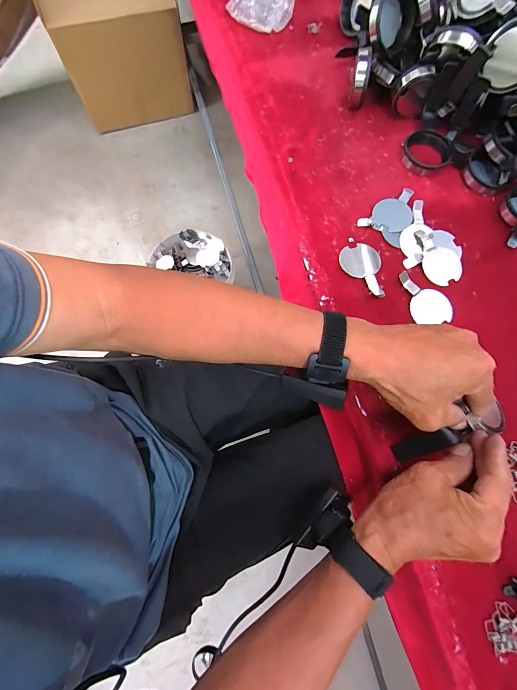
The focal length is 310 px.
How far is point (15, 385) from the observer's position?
0.703ft

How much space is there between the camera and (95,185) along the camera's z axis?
1233 millimetres

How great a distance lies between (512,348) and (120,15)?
4.815 feet

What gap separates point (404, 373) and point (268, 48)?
23.31 inches

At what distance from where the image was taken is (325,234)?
0.428m

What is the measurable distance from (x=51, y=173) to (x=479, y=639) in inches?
67.64

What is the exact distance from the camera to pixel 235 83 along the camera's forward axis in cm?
52.7

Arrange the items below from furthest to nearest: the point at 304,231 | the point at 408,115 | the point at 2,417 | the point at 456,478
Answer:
the point at 408,115
the point at 304,231
the point at 456,478
the point at 2,417

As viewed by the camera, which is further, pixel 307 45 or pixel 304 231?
pixel 307 45

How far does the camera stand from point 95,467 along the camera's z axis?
0.275 m

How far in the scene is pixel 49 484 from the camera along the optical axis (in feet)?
0.732

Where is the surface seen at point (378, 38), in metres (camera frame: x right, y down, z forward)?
(0.166, -0.421, 0.430)

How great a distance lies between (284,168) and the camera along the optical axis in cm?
46.6

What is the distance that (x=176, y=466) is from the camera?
1.329 ft

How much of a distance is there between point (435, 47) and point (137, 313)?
0.521 m

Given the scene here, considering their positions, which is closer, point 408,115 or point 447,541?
point 447,541

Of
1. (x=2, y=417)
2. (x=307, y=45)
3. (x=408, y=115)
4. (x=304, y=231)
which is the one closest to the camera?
(x=2, y=417)

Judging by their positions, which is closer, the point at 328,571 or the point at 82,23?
the point at 328,571

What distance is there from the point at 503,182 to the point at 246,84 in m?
0.416

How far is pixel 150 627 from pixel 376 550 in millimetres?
294

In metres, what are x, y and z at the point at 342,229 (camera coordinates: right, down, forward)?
(0.116, -0.160, 0.431)

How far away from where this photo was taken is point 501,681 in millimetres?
298

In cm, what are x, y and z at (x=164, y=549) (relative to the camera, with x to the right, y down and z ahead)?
(-11.3, 24.6, 37.5)
